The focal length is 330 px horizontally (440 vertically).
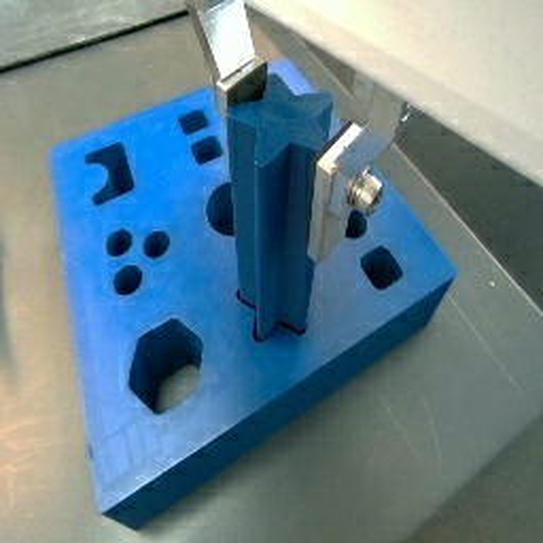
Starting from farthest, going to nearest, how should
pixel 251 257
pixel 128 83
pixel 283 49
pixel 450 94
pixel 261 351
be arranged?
pixel 283 49 → pixel 128 83 → pixel 261 351 → pixel 251 257 → pixel 450 94

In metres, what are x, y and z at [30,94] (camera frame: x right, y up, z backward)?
(-0.287, 0.162, -0.400)

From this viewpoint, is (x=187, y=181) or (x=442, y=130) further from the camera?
(x=442, y=130)

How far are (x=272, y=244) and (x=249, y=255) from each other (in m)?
0.024

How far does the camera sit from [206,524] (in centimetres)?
19.6

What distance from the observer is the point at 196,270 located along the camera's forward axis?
218 mm

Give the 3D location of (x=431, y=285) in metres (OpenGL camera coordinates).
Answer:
(0.106, -0.007, -0.210)

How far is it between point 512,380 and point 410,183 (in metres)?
0.156

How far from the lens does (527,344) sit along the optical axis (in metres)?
0.245

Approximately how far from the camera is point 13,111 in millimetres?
385

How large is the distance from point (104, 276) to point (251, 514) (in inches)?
5.74

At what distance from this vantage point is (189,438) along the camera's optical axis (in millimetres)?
171

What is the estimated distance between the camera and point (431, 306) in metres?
0.228

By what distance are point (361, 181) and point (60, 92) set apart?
1.427 feet

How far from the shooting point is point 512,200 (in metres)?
0.261

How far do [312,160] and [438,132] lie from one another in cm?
25.3

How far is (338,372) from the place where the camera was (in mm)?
209

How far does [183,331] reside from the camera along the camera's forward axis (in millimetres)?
208

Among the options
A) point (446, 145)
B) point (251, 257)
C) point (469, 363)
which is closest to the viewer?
point (251, 257)

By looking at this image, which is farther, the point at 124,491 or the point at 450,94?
the point at 124,491

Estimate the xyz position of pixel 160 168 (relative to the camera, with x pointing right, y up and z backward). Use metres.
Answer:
(-0.084, 0.061, -0.263)

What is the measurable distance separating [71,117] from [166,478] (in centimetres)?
34.4
